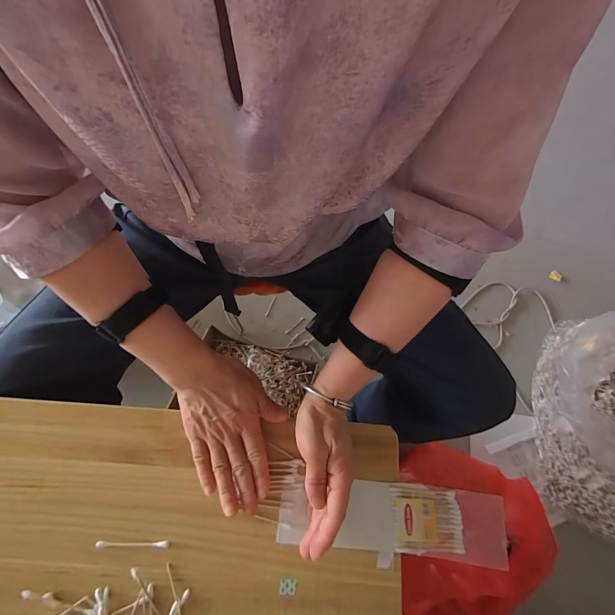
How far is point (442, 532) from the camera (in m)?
0.336
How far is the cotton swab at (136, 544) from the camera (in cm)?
32.1
